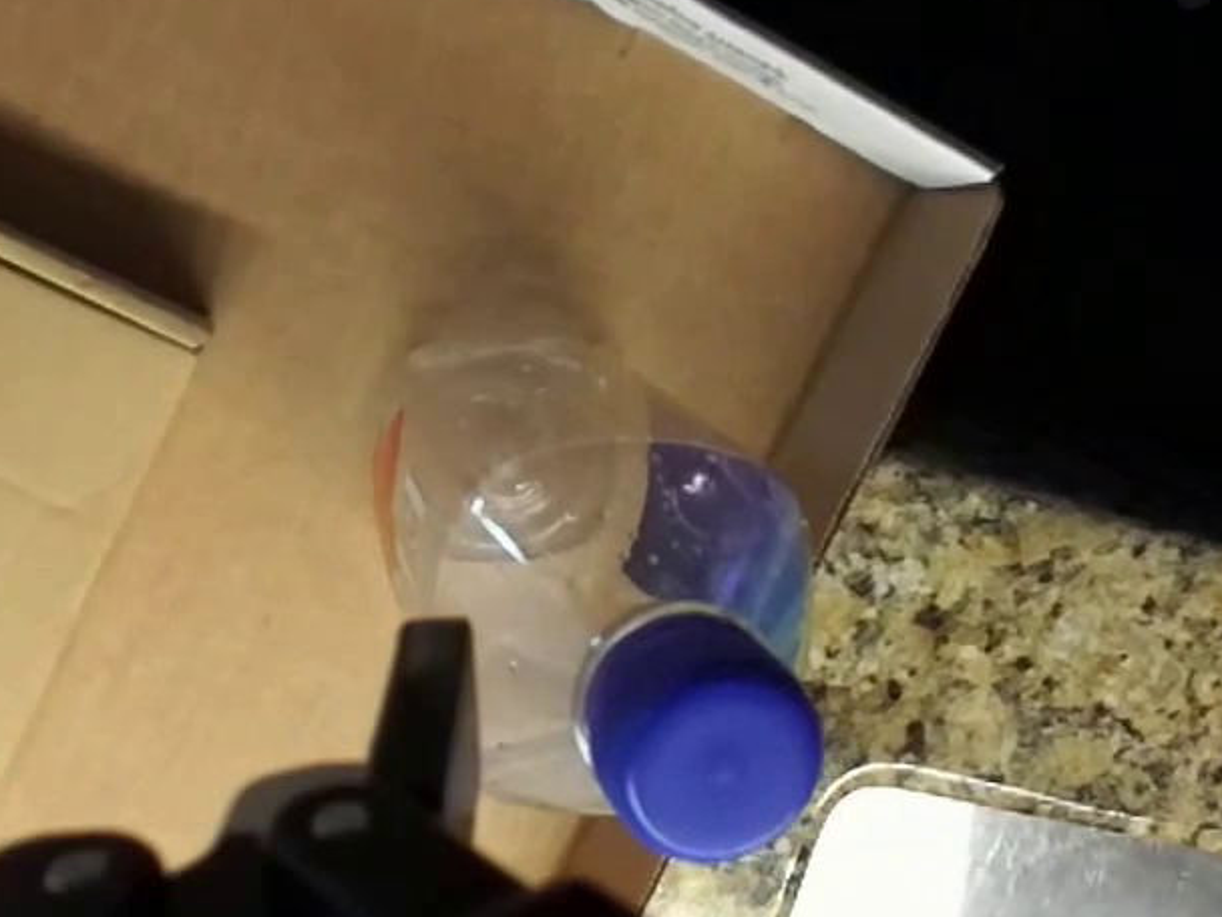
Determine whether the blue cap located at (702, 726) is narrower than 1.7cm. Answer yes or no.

No

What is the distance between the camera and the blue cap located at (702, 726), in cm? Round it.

19cm

